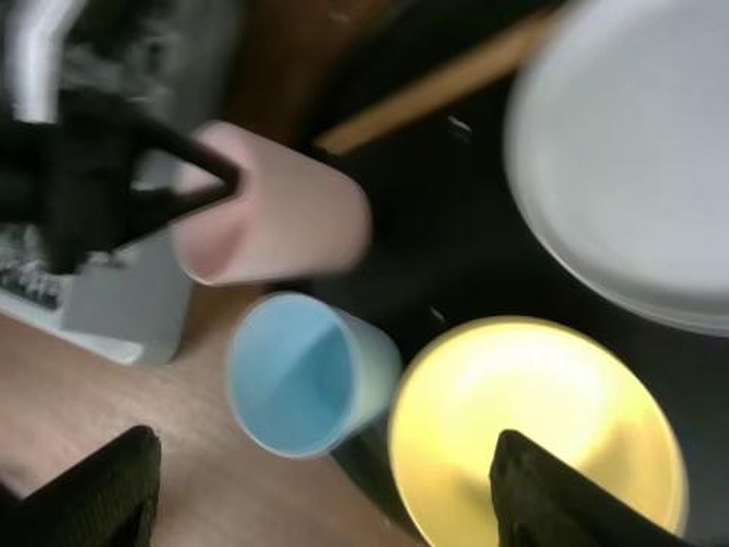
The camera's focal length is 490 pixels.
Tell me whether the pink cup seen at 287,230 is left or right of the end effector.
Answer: left
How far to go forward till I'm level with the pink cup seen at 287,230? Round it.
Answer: 17 centimetres
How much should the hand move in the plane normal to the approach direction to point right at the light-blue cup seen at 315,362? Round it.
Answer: 1 centimetre to the left, 10 centimetres down
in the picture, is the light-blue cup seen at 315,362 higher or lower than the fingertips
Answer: higher
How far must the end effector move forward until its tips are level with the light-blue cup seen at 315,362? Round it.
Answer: 17 centimetres
